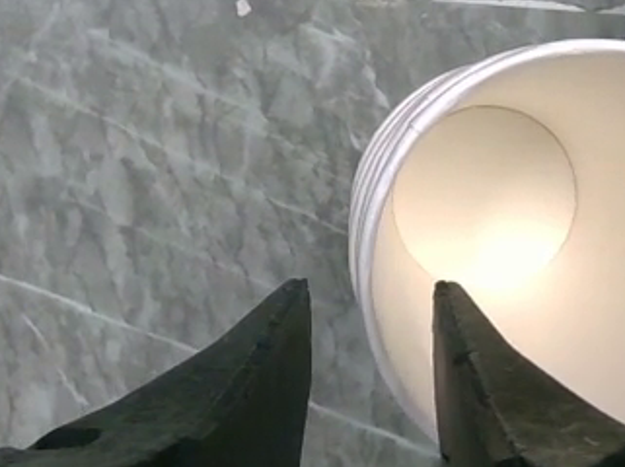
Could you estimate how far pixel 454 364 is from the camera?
10.4cm

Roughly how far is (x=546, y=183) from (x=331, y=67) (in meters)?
0.107

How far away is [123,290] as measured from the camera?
32.8cm

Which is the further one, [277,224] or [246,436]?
[277,224]

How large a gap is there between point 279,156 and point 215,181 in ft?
0.092

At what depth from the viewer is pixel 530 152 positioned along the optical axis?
24.2cm

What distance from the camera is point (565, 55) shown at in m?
0.136

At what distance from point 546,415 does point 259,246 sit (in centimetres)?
24.7

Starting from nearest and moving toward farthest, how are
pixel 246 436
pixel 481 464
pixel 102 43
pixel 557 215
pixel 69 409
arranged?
pixel 481 464, pixel 246 436, pixel 557 215, pixel 102 43, pixel 69 409

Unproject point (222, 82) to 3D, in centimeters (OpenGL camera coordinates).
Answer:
(-3.5, 6.1, -31.1)

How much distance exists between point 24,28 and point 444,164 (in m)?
0.175

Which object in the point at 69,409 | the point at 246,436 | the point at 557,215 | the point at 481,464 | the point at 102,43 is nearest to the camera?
the point at 481,464

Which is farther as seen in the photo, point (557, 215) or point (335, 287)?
point (335, 287)

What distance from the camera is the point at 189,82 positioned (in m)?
0.311

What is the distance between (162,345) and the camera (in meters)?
0.333

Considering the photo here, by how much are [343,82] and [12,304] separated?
0.537 ft

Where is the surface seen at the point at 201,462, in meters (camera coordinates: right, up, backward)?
(-0.010, -0.022, -0.075)

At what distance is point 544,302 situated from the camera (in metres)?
0.230

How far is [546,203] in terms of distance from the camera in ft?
0.805

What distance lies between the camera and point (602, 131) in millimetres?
195

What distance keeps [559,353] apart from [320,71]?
159mm

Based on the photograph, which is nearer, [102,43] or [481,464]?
[481,464]

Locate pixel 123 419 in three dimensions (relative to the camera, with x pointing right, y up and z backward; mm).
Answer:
(-20, -20, -86)
